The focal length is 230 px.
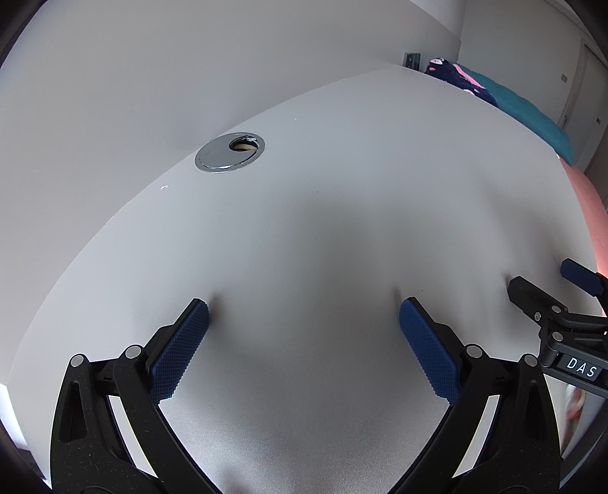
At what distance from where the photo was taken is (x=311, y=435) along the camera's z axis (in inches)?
3.20

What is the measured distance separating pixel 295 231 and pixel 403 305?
0.256 ft

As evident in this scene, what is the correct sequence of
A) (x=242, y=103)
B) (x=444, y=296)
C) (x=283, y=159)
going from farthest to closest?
(x=242, y=103) → (x=283, y=159) → (x=444, y=296)

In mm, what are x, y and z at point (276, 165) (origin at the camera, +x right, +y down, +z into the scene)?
(-24, -65, 187)

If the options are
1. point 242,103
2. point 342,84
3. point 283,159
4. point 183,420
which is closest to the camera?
point 183,420

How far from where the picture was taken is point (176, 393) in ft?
0.294

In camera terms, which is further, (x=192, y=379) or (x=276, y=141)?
(x=276, y=141)

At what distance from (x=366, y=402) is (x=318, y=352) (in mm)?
35

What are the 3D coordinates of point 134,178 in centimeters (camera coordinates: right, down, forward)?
(-15.3, -5.8, 16.4)

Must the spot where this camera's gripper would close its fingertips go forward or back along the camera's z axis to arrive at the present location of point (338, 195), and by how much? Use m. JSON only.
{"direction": "forward", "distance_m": 0.035}

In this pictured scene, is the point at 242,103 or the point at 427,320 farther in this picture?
the point at 242,103

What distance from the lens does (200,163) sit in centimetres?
19.1

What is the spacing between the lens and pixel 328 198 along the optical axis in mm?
163

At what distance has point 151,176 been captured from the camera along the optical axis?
179 mm

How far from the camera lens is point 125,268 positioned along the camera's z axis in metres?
0.131

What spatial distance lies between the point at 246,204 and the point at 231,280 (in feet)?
0.193

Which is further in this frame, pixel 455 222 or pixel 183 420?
pixel 455 222

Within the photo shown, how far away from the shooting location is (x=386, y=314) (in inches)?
4.56

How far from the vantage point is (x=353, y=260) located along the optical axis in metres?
0.135

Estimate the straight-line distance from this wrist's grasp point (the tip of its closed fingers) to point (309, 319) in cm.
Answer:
1.6

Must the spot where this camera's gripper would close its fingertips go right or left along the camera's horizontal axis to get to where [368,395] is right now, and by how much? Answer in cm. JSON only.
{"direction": "right", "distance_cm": 3.1}

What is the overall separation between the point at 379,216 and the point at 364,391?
109mm

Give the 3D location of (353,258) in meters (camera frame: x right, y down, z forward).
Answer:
(0.029, 0.009, 0.136)

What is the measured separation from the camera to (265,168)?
18.5cm

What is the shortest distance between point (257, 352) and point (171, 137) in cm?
19.5

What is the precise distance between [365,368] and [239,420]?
0.066m

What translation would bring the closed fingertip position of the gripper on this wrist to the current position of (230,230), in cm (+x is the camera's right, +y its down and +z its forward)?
(-4.9, -4.4, 1.8)
